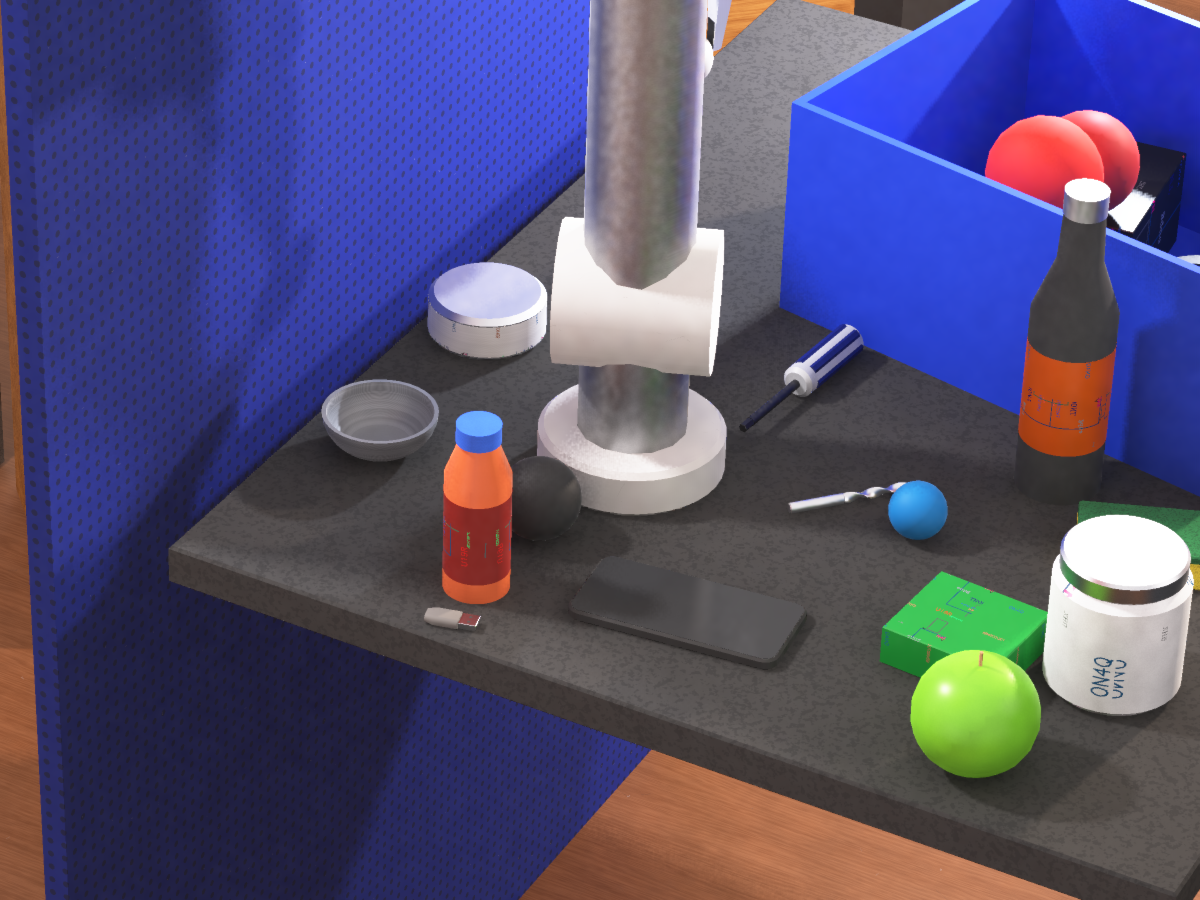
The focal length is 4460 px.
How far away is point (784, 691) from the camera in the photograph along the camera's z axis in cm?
285.1

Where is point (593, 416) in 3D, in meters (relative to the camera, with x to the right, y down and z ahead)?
(-0.004, -0.023, 3.010)

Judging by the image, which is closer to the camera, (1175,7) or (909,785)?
(909,785)

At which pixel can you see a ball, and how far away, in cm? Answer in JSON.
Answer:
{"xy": [917, 510], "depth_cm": 297.2}

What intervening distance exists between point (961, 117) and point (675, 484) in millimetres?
480

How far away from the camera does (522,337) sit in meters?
3.164

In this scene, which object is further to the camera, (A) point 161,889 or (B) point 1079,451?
(A) point 161,889

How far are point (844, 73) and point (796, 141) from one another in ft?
0.218

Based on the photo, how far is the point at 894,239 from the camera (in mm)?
3138

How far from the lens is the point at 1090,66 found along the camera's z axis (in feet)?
10.966

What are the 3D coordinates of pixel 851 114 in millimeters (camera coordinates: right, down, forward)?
(181, -241, 3203)

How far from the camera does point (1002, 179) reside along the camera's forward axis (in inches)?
122.30

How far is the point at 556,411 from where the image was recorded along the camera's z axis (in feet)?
10.015

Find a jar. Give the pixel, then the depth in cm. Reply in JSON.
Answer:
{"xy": [1118, 615], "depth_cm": 279.0}

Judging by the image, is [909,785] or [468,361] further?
[468,361]

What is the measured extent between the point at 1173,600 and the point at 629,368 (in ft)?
1.346

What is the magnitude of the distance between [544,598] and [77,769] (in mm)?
407

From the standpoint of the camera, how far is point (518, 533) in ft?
9.735

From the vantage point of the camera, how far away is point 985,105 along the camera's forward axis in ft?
10.997
